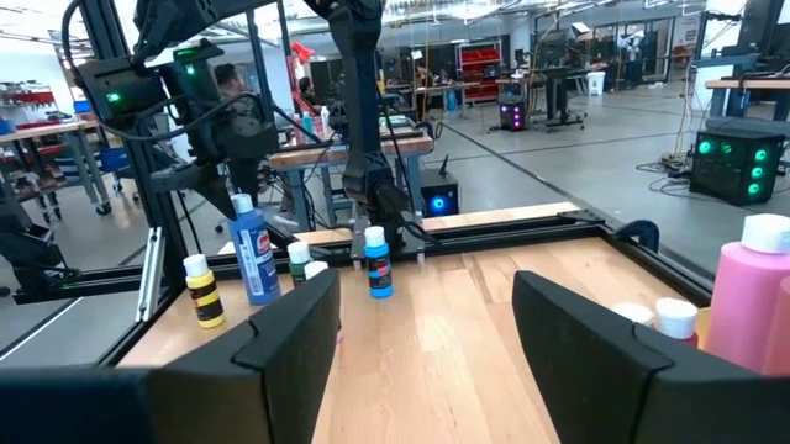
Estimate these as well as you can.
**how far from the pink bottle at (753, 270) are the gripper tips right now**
31.7 cm.

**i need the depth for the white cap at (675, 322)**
30.9 cm.

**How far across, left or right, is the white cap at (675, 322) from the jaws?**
Right by 20.9 cm.

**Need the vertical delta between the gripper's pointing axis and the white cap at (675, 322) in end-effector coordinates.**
Down by 12.9 cm.

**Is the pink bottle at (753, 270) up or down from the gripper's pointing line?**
Down.

